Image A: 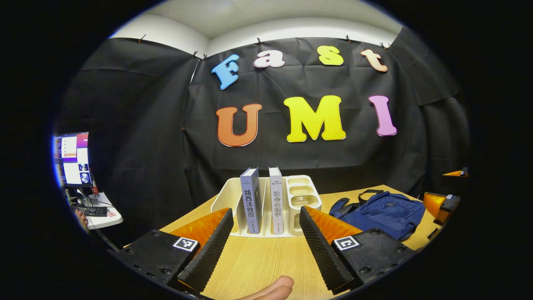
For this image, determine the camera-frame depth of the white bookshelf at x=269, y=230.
15 inches
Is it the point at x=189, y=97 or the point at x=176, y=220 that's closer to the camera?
the point at x=176, y=220
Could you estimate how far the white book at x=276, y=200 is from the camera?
14 inches
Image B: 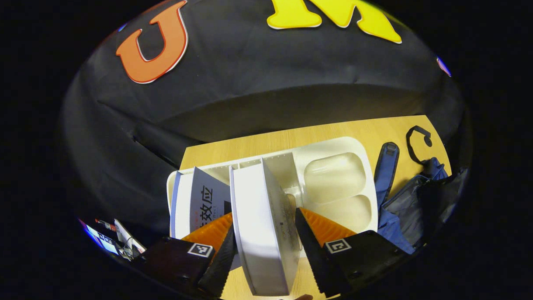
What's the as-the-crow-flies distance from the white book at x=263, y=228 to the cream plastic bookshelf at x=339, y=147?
6 inches
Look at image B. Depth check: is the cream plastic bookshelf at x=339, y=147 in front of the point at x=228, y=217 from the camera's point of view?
no
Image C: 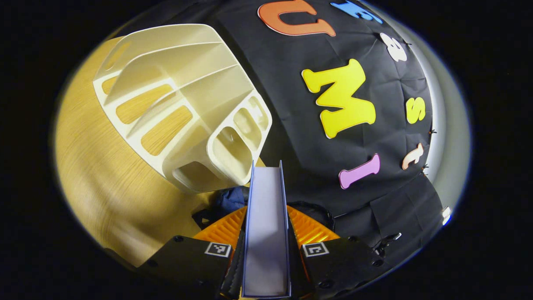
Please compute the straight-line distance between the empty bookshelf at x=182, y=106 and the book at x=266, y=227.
14 inches
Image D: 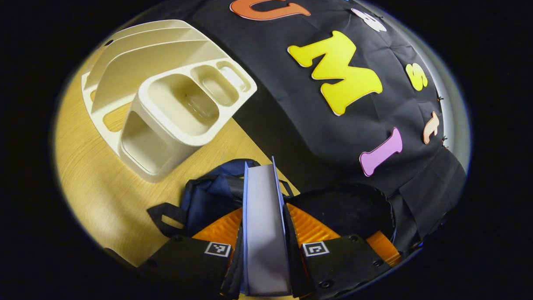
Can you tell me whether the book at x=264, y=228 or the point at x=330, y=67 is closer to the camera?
the book at x=264, y=228
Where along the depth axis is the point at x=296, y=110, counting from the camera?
19 inches
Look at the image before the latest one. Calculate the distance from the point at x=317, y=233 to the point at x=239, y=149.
8 inches
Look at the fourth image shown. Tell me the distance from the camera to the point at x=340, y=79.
16 inches
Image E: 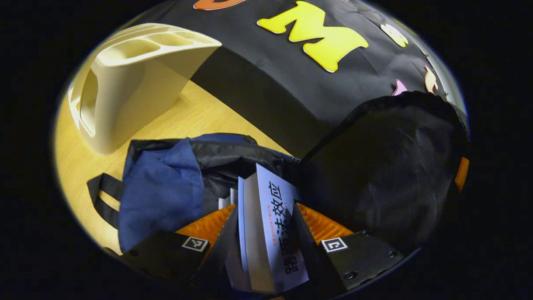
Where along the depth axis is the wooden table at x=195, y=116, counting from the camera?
11 inches
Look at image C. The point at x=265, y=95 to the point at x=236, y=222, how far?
20 inches
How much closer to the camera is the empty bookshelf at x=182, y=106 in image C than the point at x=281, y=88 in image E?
4 inches
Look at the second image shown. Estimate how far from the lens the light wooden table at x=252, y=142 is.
17 inches
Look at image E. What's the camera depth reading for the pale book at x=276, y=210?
5 inches
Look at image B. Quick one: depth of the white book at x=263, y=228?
4 inches
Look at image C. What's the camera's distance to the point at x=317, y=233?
3 inches
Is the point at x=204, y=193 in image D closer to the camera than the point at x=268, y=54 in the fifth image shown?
yes
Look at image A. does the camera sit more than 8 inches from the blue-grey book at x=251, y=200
yes
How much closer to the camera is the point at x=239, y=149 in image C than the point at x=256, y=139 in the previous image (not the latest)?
12 inches
